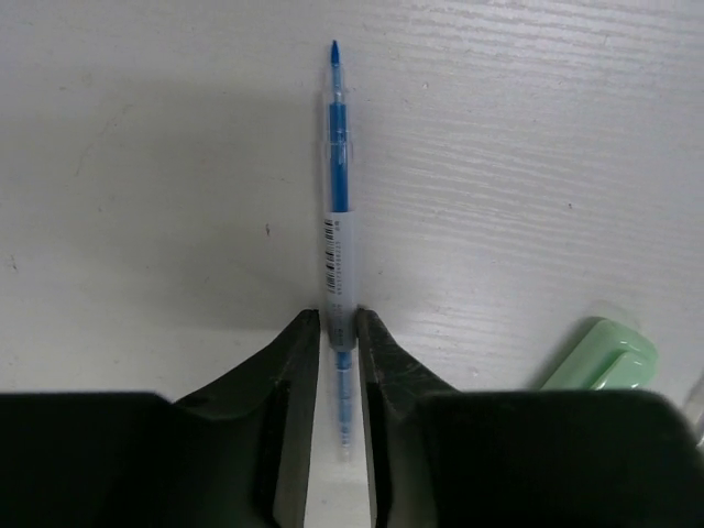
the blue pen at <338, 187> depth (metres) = 0.129
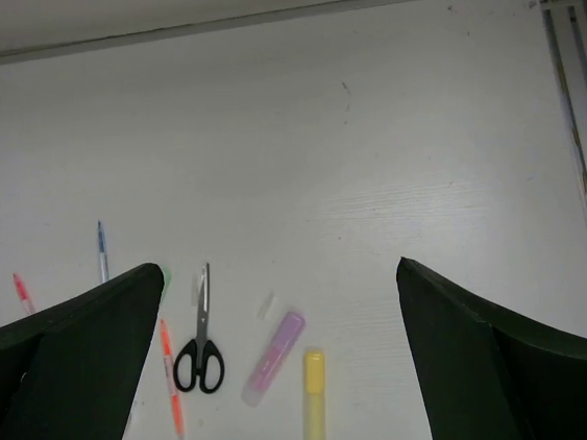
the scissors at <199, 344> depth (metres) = 0.510
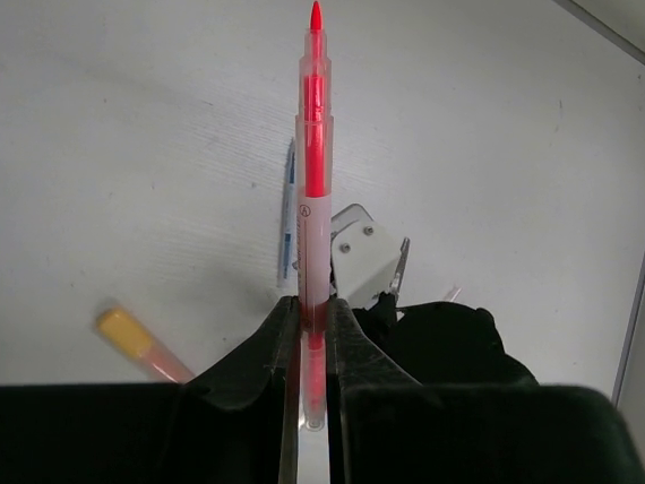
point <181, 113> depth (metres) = 0.391
